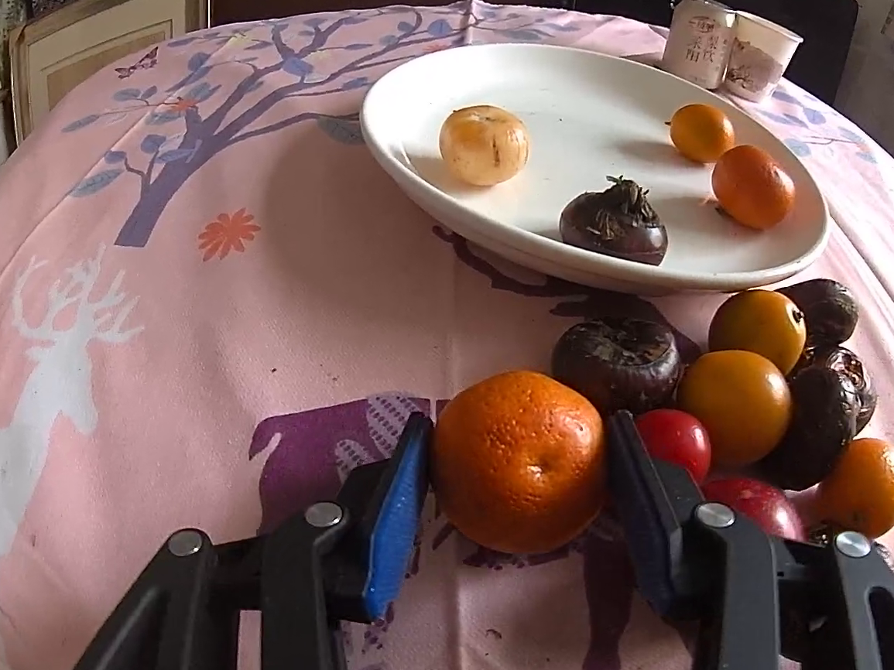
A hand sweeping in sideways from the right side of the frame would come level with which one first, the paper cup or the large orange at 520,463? the paper cup
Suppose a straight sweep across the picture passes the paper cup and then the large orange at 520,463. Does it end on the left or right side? left
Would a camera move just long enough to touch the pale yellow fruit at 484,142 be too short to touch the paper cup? yes
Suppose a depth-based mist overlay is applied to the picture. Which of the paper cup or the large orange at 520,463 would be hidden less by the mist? the large orange
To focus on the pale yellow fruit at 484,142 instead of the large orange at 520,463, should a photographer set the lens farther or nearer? farther
